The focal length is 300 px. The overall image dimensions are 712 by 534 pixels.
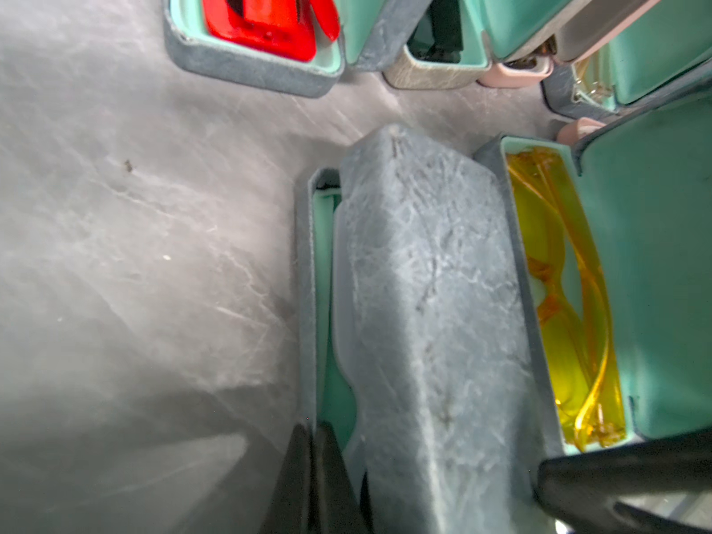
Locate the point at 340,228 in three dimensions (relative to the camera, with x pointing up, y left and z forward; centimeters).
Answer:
(1.2, 0.6, 9.9)

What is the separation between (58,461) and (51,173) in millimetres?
75

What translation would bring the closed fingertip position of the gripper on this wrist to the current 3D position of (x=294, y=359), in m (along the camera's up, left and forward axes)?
(0.019, 0.012, 0.012)

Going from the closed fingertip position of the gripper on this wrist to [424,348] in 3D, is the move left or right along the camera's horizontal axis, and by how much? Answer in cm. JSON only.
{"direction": "right", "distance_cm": 2.8}

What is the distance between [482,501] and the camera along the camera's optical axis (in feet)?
0.267

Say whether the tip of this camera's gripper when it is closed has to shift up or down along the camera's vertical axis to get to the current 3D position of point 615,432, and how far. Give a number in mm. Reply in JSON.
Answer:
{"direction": "down", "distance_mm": 26}

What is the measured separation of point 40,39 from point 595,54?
0.319 metres

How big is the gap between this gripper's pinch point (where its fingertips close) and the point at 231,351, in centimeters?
3.9

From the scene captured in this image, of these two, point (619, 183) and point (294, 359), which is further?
point (619, 183)

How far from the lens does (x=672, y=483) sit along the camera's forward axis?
0.086 meters

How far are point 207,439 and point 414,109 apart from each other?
6.55 inches

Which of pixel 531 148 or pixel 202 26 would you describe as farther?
pixel 531 148

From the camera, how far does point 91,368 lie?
0.075m

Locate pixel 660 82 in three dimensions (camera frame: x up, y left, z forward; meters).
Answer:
(0.118, -0.205, 0.229)

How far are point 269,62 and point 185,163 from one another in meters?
0.046

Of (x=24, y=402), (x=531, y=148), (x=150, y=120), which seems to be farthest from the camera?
(x=531, y=148)

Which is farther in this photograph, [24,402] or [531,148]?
[531,148]

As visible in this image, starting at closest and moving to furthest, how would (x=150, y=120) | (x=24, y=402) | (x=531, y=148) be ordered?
(x=24, y=402) → (x=150, y=120) → (x=531, y=148)

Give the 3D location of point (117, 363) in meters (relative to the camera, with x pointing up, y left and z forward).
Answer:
(-0.026, 0.069, 0.078)

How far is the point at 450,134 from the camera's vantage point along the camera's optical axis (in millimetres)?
174

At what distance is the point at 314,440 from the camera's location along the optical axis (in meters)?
0.085

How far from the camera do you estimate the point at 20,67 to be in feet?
0.252

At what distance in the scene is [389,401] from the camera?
7.7 cm

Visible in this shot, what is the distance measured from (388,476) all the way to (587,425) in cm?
13.4

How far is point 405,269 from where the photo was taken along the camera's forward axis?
0.083 m

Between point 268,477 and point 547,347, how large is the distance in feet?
0.484

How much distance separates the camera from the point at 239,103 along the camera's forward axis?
111mm
